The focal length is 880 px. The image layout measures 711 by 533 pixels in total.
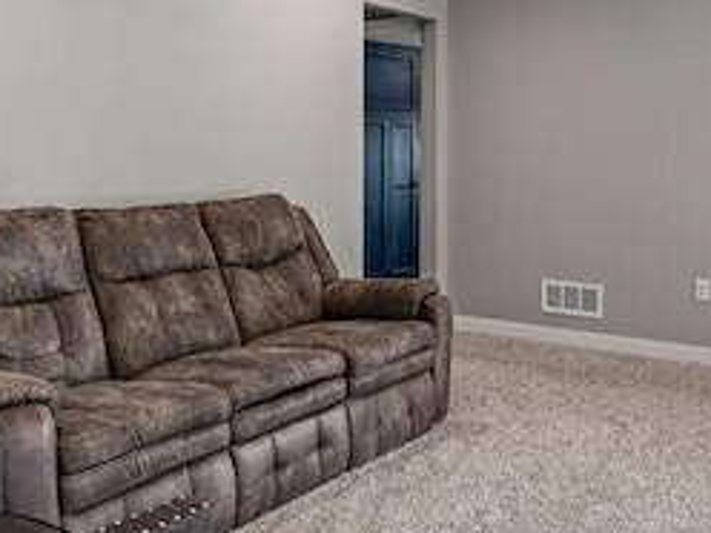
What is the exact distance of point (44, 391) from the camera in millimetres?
2556

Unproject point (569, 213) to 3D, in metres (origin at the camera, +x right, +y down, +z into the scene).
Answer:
(1.35, -0.34, 5.43)

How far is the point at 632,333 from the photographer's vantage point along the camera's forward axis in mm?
5231

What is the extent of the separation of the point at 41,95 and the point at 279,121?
1.35 metres

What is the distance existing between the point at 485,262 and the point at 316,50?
192cm

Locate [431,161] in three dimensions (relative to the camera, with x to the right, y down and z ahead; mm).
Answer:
(526, -718, 5900)

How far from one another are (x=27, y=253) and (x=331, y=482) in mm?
1342

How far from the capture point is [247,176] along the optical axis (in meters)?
4.47

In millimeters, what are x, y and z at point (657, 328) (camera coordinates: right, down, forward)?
(1794, 358, 5121)

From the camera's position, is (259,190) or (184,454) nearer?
(184,454)

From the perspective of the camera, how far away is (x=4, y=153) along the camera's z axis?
345cm

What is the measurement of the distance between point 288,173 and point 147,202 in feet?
2.99

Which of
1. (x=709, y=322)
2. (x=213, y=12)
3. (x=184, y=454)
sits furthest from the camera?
(x=709, y=322)

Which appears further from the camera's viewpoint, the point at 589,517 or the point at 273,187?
the point at 273,187

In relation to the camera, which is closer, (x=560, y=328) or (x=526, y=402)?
(x=526, y=402)

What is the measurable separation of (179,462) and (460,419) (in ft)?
5.19

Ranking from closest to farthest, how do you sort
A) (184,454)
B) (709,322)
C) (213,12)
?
(184,454), (213,12), (709,322)

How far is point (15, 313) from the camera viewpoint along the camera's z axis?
311 cm

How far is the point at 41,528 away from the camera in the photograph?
2.02 metres

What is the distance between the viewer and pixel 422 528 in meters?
2.95

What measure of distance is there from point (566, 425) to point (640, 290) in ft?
5.11

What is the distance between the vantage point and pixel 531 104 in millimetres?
5506

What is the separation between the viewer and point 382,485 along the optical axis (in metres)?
3.31
